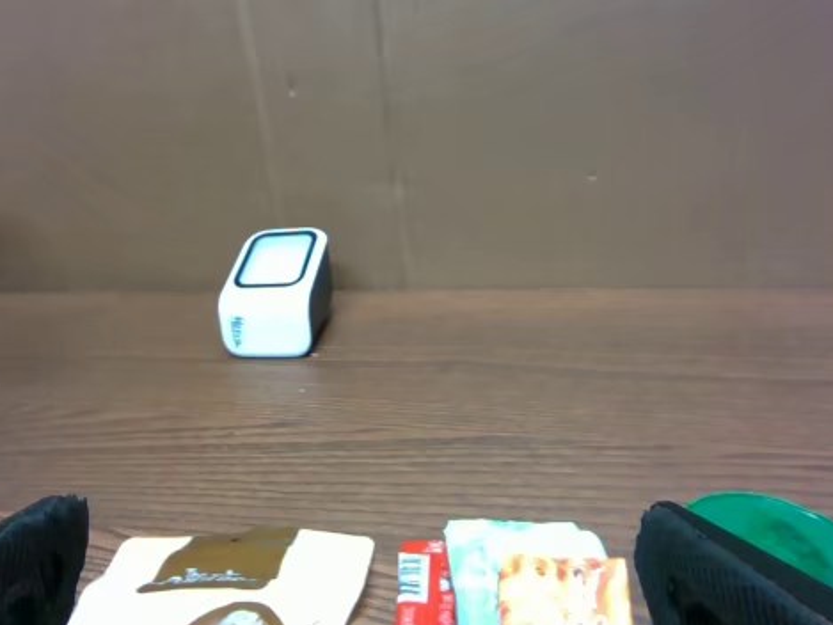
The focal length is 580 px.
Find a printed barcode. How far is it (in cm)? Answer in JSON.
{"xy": [411, 561], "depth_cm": 30.5}
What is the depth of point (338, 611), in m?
0.278
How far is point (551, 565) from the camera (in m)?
0.243
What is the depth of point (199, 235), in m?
0.704
